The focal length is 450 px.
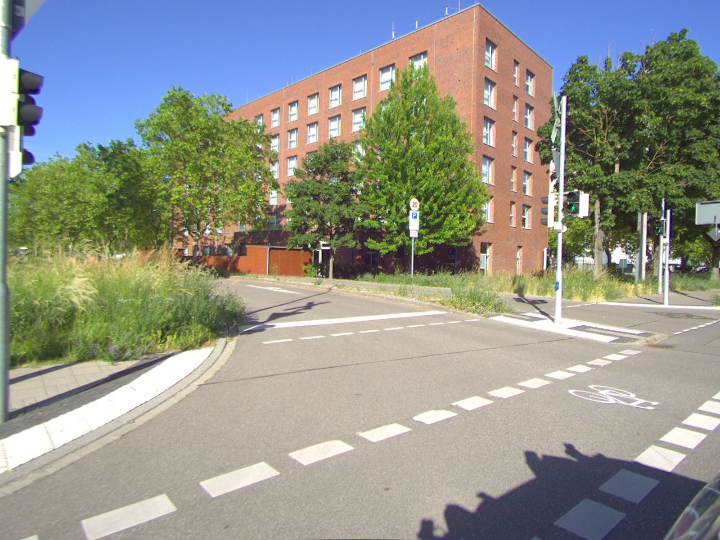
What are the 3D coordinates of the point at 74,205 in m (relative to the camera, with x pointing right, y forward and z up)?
(-27.58, 43.03, 5.98)

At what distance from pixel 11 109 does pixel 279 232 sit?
140 ft

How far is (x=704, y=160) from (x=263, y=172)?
94.4ft

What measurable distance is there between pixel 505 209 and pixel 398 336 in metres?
32.4

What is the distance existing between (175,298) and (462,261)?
2935 cm

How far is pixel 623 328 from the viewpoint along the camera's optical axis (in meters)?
10.4

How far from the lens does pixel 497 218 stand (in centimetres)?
3693

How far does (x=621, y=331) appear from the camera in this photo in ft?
32.6

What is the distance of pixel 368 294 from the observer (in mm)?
15301

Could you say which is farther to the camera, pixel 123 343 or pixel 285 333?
pixel 285 333

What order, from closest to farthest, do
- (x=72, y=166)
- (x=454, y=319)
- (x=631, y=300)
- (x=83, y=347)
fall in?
(x=83, y=347) → (x=454, y=319) → (x=631, y=300) → (x=72, y=166)

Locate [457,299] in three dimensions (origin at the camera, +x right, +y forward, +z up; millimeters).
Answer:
(2793, 12822, -800)

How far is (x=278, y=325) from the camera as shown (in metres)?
8.80

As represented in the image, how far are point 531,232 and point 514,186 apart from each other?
5.22 metres

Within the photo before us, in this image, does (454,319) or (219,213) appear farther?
(219,213)

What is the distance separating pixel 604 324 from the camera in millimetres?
10899

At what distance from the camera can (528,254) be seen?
4137cm

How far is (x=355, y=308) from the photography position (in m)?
11.8

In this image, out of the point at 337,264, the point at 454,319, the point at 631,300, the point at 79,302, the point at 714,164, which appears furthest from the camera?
the point at 337,264

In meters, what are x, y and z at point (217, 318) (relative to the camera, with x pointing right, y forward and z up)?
(-2.61, 8.16, -0.85)

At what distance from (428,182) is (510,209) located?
650 inches

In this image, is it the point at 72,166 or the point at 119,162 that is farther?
the point at 72,166

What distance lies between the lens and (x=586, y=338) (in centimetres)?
901
